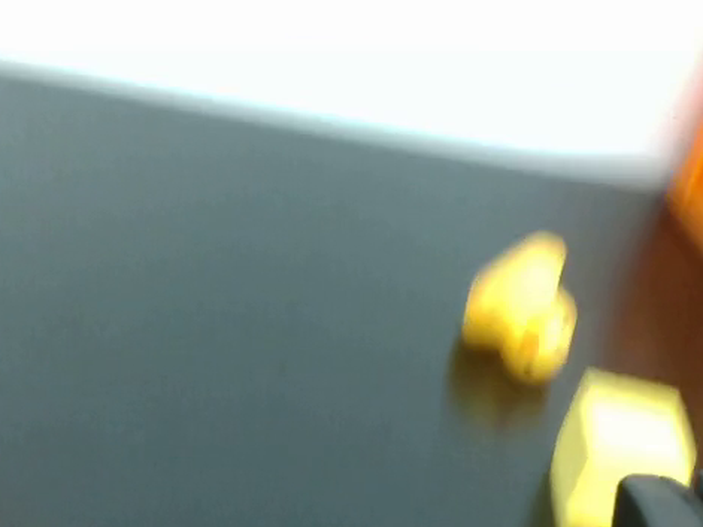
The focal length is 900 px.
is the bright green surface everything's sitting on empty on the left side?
it's empty there, but it's dark grey, not green
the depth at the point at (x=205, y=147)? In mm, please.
It's roughly 535 millimeters from the lens.
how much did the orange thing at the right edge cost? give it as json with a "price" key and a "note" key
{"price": null, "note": "can't tell the price from a photo"}
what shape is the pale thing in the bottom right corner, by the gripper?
a chunky, boxy block
